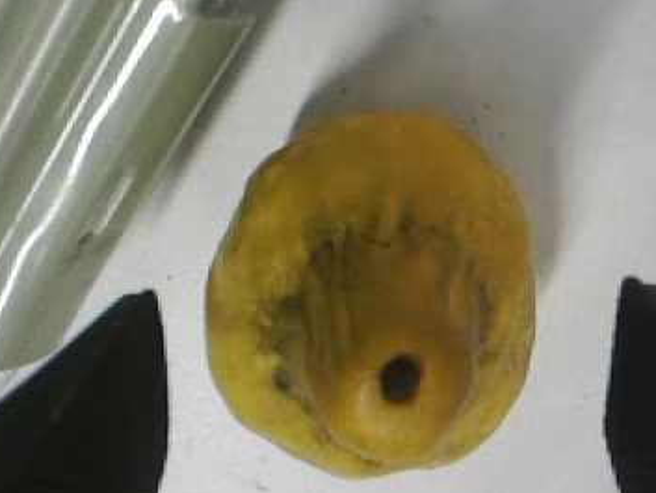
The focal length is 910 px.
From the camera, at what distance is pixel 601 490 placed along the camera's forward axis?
22.9cm

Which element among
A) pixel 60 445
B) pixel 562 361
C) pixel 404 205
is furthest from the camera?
pixel 562 361

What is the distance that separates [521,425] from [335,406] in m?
0.108

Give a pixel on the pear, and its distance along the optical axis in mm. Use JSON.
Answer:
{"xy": [374, 285], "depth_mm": 138}

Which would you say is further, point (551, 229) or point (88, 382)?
point (551, 229)

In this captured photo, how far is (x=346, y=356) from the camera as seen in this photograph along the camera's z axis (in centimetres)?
13.2

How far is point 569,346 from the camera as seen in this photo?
0.217 m

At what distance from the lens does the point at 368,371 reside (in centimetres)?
12.9

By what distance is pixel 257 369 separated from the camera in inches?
6.54

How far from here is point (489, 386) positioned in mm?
167

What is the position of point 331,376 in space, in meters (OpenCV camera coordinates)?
(0.001, 0.018, 0.133)

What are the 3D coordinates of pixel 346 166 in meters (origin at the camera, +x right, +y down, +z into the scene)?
(0.003, -0.014, 0.161)

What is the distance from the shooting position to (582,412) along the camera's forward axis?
0.731 feet

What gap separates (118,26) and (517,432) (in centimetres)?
14.0

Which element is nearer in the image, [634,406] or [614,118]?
[634,406]

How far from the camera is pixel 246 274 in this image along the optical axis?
0.170m

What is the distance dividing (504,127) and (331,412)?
0.303 ft

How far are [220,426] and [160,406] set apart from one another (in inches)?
5.00
